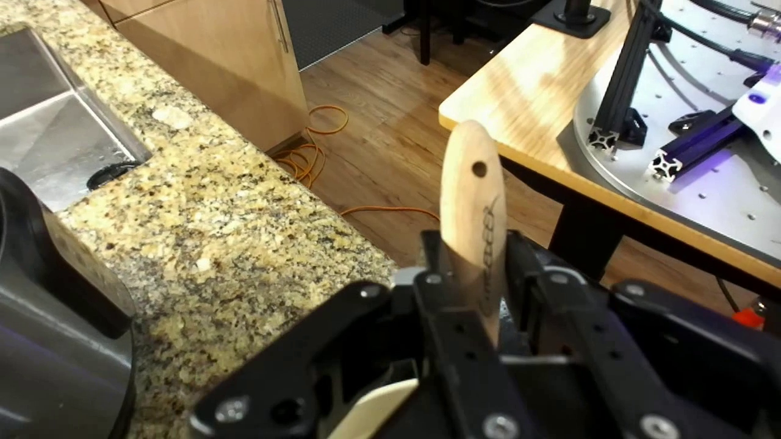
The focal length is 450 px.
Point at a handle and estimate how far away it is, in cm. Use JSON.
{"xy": [473, 202], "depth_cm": 14.7}
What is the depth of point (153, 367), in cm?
36.9
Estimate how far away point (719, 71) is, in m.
0.51
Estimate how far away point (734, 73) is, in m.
0.50
